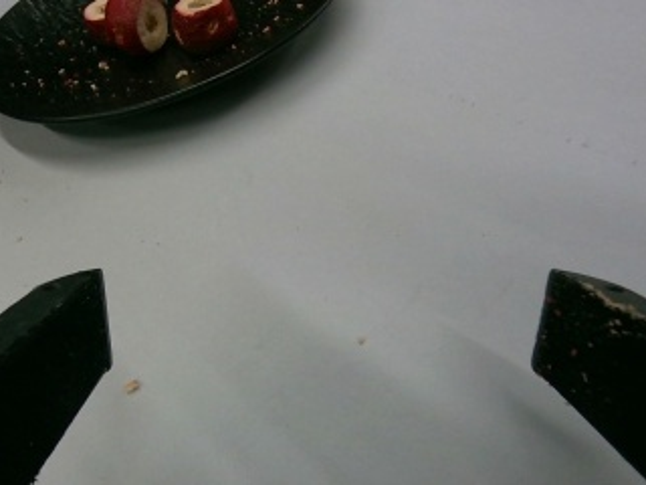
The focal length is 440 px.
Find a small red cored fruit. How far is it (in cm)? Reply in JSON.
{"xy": [204, 23], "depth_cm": 20.4}
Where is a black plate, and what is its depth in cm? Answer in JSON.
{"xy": [53, 77], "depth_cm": 22.7}
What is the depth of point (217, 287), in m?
0.144
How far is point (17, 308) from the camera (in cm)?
7.1
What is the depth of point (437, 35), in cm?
20.1
